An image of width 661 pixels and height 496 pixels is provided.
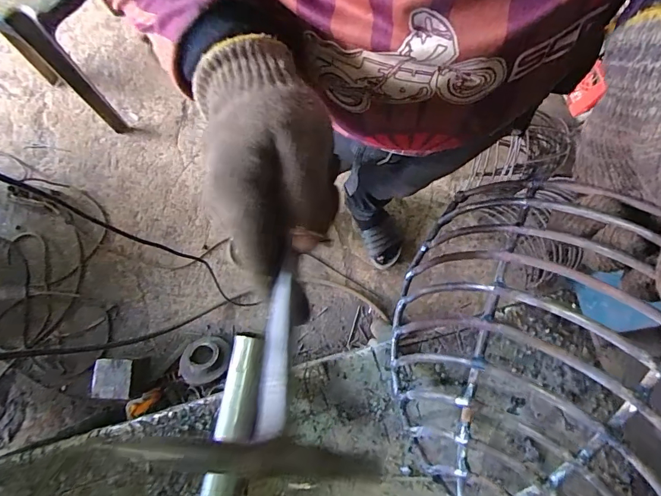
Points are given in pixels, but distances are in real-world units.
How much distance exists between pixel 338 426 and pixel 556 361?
0.501 feet

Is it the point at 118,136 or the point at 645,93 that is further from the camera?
the point at 118,136

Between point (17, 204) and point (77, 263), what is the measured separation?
250 millimetres

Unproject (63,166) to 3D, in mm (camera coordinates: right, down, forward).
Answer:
(-811, -248, 1223)

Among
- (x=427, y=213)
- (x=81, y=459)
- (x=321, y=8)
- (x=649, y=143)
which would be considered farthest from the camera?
(x=427, y=213)

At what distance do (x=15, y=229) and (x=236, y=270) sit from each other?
0.67 meters

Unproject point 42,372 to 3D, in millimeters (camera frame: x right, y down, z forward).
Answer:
(-798, 345, 1117)

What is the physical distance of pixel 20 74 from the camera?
4.215 feet

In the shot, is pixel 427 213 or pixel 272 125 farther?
pixel 427 213

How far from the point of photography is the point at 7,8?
83.7cm

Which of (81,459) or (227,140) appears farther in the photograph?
(81,459)

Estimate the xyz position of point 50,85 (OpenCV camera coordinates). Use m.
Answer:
(-0.898, -0.521, 1.291)

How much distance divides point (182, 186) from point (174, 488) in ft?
3.53

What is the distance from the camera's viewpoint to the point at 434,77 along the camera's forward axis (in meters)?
0.24

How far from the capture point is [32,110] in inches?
50.02

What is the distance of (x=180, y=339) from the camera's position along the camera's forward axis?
3.732ft

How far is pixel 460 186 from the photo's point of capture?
1.19 meters

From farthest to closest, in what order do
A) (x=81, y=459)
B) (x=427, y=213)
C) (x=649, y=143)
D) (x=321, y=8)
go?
(x=427, y=213) → (x=81, y=459) → (x=321, y=8) → (x=649, y=143)

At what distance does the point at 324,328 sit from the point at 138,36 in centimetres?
110.7

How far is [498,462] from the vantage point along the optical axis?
0.27m

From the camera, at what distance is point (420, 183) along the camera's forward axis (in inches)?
26.17

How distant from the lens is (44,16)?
0.85 meters

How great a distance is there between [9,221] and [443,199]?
1.29m
